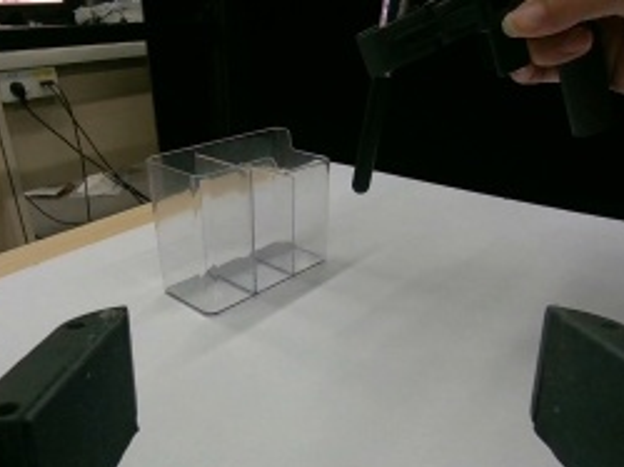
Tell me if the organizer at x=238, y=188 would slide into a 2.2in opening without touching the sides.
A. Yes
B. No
B
